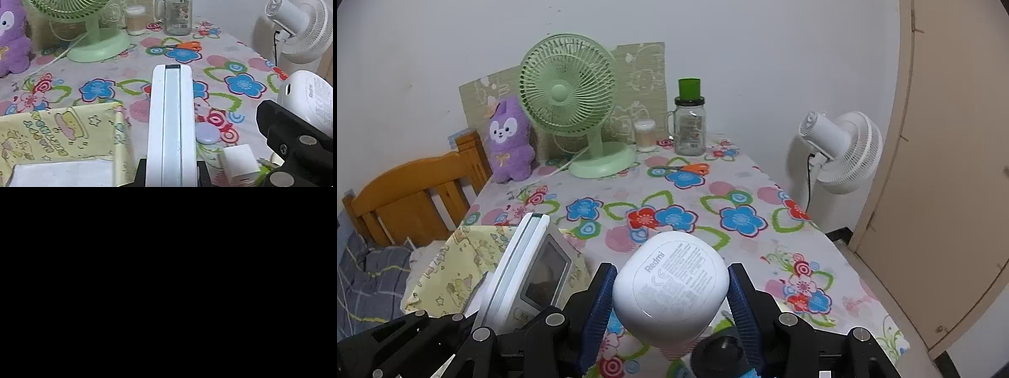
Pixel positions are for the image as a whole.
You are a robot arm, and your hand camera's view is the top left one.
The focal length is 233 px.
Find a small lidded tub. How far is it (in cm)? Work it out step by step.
Pixel: (135, 19)
Endpoints: (125, 21), (148, 19)
Apparent size = √((148 - 125)² + (21 - 19)²) = 23 px
Real size ≈ 6.4 cm
Distance from the camera = focal length × real size / apparent size = 233 × 6.4 / 23 = 64.8 cm
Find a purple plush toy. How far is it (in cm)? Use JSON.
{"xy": [6, 35], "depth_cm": 44.9}
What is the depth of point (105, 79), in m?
0.462
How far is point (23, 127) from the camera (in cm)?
24.4
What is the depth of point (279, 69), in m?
0.482
